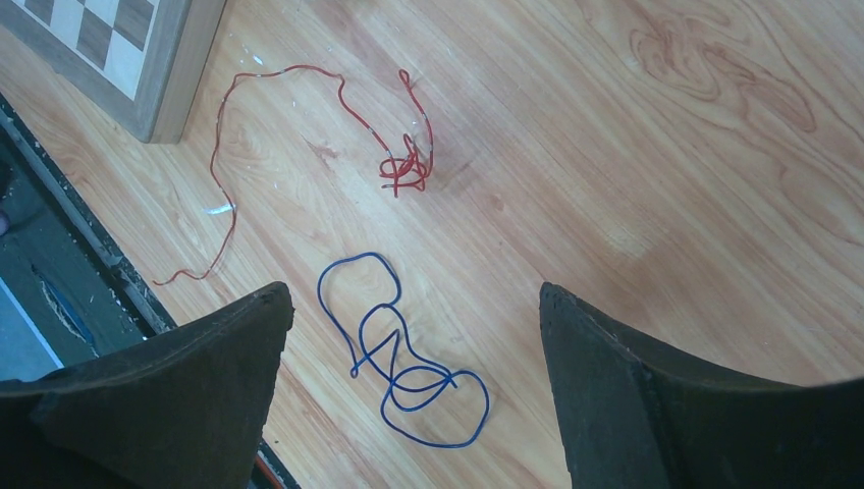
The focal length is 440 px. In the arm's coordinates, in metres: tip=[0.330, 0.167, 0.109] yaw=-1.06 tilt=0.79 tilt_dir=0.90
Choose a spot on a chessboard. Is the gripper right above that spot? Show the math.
Chessboard: pixel (127, 46)
Going straight down, the gripper lands at: (481, 247)
Error right in the picture ≈ -0.231 m
Error up in the picture ≈ 0.124 m
Picture right, in the arm's axes = (cos(yaw), sin(yaw)) = (cos(-1.06), sin(-1.06)) = (0.489, -0.872)
Picture up, in the arm's axes = (-sin(yaw), cos(yaw)) = (0.872, 0.489)
Move = error right × picture right + error up × picture up = -0.231 × (0.489, -0.872) + 0.124 × (0.872, 0.489) = (-0.005, 0.262) m
Target = tip + move = (0.330, 0.167) + (-0.005, 0.262) = (0.325, 0.429) m
Length of the move = √((-0.005)² + 0.262²) = 0.262 m
Lined up (within 0.02 m)? 0.262 ≥ 0.02, so no
